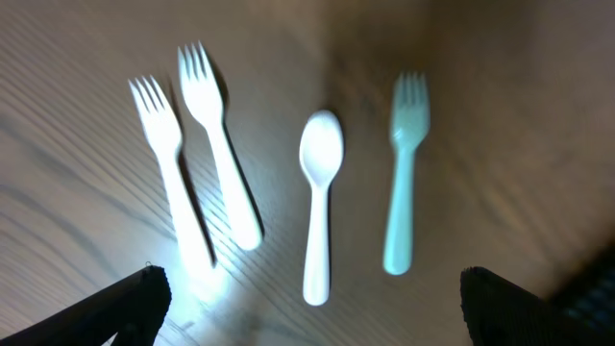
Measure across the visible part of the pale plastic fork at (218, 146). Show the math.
Real span ~ 16.5 cm
Opposite edges: (186, 46), (251, 249)
Span in pixels = sqrt((251 - 186)**2 + (249 - 46)**2) = 213 px
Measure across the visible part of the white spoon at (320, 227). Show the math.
Real span ~ 16.2 cm
Opposite edges: (320, 111), (320, 304)
Span in pixels = 304 - 111 = 193 px
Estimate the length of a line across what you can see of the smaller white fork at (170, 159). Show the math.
Real span ~ 16.6 cm
Opposite edges: (146, 79), (206, 276)
Span in pixels = sqrt((206 - 146)**2 + (276 - 79)**2) = 206 px
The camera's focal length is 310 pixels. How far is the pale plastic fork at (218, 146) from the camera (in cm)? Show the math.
Depth = focal length * real span / span in pixels = 310 * 16.5 / 213 = 24.0 cm
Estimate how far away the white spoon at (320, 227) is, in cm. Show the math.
Depth = focal length * real span / span in pixels = 310 * 16.2 / 193 = 26.0 cm
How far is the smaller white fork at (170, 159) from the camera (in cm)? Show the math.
Depth = focal length * real span / span in pixels = 310 * 16.6 / 206 = 25.0 cm
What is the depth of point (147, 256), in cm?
26.2
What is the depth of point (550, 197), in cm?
26.0
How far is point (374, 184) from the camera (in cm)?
25.5
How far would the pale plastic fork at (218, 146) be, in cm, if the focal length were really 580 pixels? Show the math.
Depth = focal length * real span / span in pixels = 580 * 16.5 / 213 = 44.9 cm
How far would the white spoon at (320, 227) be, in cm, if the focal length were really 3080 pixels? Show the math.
Depth = focal length * real span / span in pixels = 3080 * 16.2 / 193 = 258.5 cm
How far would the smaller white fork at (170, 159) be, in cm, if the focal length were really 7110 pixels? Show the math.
Depth = focal length * real span / span in pixels = 7110 * 16.6 / 206 = 572.9 cm
